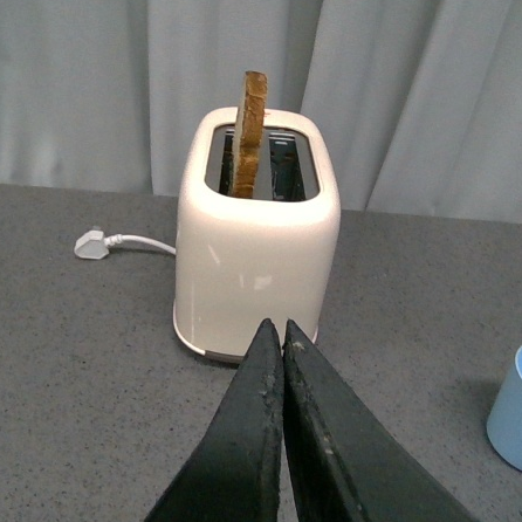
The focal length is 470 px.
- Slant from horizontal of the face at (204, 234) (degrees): 87
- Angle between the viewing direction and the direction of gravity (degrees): 53
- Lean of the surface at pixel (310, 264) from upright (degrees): 1
